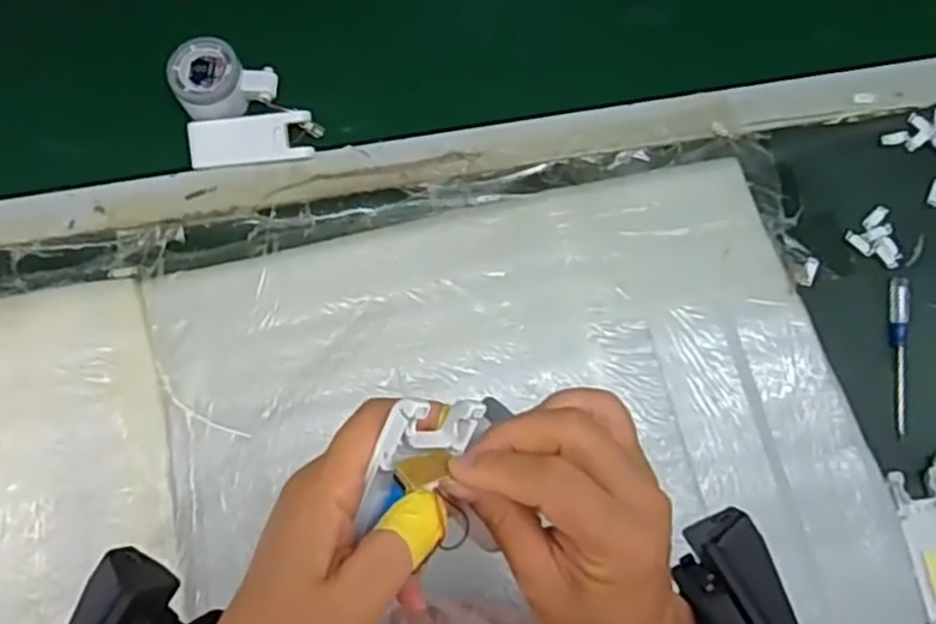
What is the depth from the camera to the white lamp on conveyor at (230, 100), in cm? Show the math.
Opposite edges: (186, 127), (320, 128)
True size across the line of sight ≈ 11.1 cm
Size in pixels = √((320 − 186)² + (128 − 127)²) = 134 px
Focal length ≈ 740 px
Depth = focal length × true size ÷ size in pixels = 740 × 11.1 ÷ 134 = 61.3 cm
